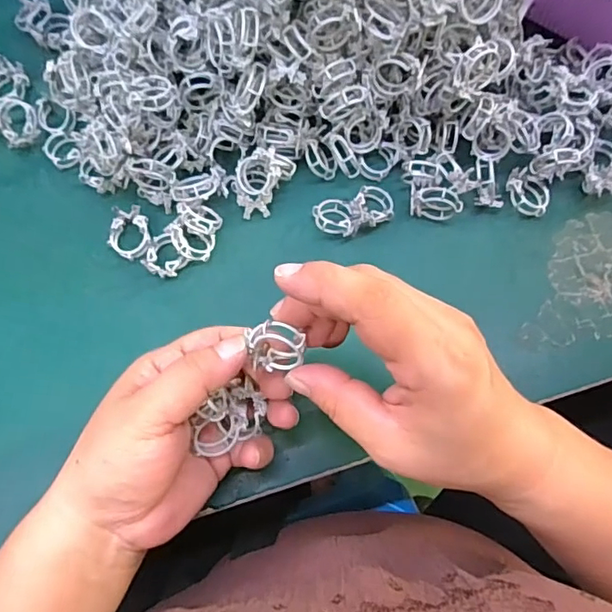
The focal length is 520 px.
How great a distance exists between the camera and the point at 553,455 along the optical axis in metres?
0.22

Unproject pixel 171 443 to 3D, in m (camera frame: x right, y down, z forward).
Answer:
(-0.057, 0.059, 0.219)

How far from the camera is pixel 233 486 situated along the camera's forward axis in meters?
0.29

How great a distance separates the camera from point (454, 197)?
1.077 ft

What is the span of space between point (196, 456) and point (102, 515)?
5.2 cm

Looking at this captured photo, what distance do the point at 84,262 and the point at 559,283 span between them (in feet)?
1.01

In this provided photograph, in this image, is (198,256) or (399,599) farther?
(198,256)

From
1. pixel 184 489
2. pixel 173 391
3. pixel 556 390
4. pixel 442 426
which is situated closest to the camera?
pixel 442 426

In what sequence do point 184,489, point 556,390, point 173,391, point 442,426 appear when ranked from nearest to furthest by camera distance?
point 442,426, point 173,391, point 184,489, point 556,390

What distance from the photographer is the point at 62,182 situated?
0.36 metres

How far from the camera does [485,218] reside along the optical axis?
1.131 feet

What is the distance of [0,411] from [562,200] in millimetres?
381

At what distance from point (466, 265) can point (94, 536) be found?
10.07 inches

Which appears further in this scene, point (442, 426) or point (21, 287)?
point (21, 287)

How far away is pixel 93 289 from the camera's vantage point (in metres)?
0.33

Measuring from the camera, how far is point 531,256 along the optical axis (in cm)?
33.4

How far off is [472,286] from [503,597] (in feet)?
0.60

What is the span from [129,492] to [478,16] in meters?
0.31

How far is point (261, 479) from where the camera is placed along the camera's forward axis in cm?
29.4

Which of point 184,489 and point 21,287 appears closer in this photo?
point 184,489

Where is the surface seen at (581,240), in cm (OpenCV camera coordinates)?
(18.2, -4.3, 33.9)

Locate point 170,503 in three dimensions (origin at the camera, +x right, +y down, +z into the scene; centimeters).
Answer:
(-6.3, 9.1, 23.7)

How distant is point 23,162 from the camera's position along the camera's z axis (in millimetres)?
365
